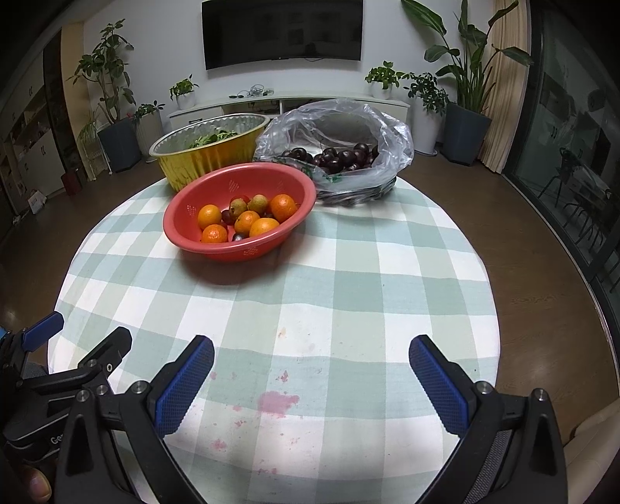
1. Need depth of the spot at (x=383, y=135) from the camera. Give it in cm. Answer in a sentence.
The spot at (x=383, y=135) lies at roughly 26.4 cm from the camera.
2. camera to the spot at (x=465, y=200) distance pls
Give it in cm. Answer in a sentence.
The range from the camera to the spot at (x=465, y=200) is 128.5 cm.
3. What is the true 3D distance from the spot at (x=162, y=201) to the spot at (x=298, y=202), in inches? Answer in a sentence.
The real-world distance between the spot at (x=162, y=201) and the spot at (x=298, y=202) is approximately 11.2 in.
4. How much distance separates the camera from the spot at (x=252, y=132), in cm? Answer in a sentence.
The z-distance from the camera to the spot at (x=252, y=132) is 33.7 cm.
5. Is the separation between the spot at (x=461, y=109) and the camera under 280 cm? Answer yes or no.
Yes.
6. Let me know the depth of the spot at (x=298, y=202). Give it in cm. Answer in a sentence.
The depth of the spot at (x=298, y=202) is 29.8 cm.
